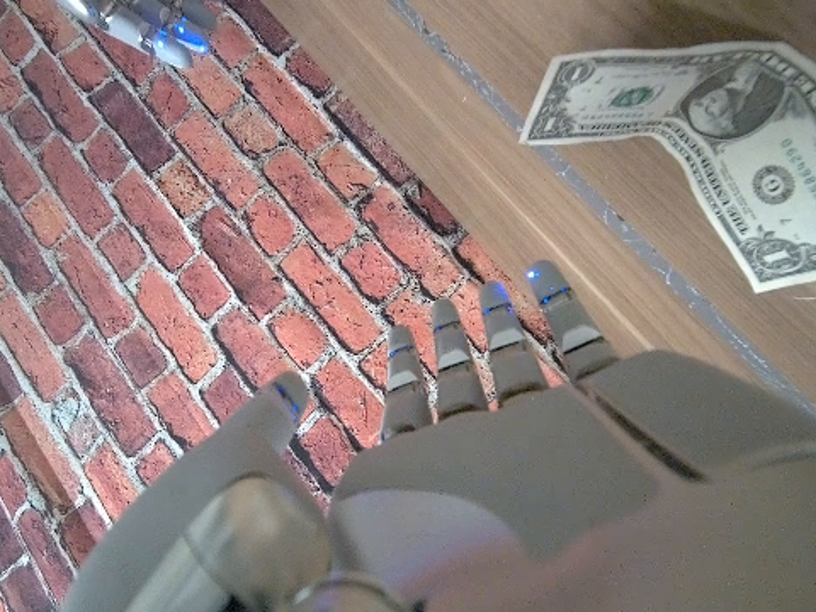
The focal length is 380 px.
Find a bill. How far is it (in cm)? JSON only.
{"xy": [733, 145], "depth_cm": 16.3}
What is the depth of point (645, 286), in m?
0.28
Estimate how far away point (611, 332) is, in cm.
37.4
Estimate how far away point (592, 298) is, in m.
0.36
